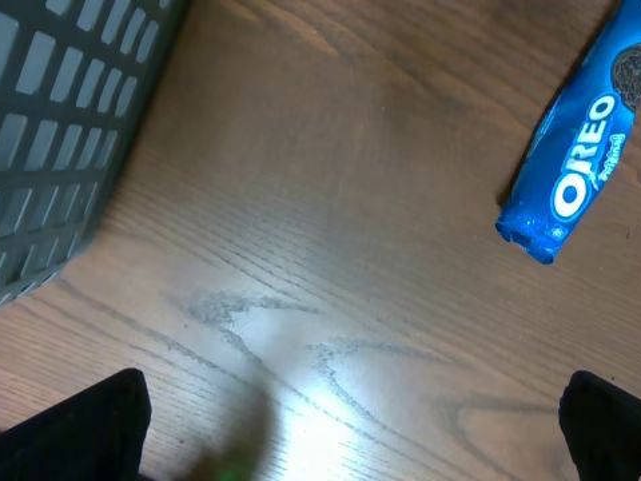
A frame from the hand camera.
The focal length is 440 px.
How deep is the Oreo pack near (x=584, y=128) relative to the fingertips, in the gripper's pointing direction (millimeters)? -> 225 mm.
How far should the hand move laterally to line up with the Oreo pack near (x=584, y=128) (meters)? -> Right: 0.158 m.
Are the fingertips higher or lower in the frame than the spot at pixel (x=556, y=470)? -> Higher.
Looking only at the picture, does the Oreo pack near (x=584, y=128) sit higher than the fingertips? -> Yes.
